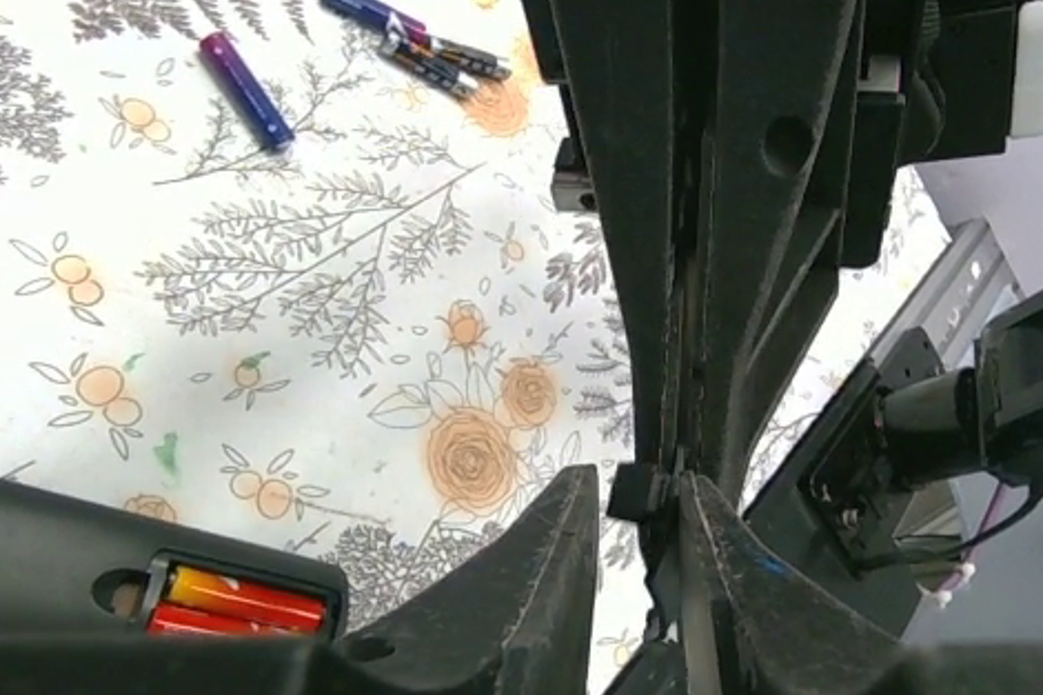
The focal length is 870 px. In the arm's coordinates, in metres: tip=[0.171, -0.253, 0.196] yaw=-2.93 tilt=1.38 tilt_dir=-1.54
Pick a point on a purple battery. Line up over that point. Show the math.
Purple battery: pixel (225, 61)
Spot straight below the gripper: (636, 490)
Offset right in the picture ~ -0.050 m
Offset up in the picture ~ 0.183 m
Picture right, in the arm's axes = (cos(yaw), sin(yaw)) = (cos(-2.93), sin(-2.93)) = (-0.978, -0.210)
Picture up, in the arm's axes = (-sin(yaw), cos(yaw)) = (0.210, -0.978)
Move = offset right * picture right + offset up * picture up = -0.050 * (-0.978, -0.210) + 0.183 * (0.210, -0.978) = (0.087, -0.168) m
New position = tip + move = (0.171, -0.253) + (0.087, -0.168) = (0.258, -0.421) m
Distance to move = sqrt(0.087**2 + (-0.168)**2) = 0.189 m
Lined up to begin with (within 0.02 m)? 0.189 >= 0.02, so no
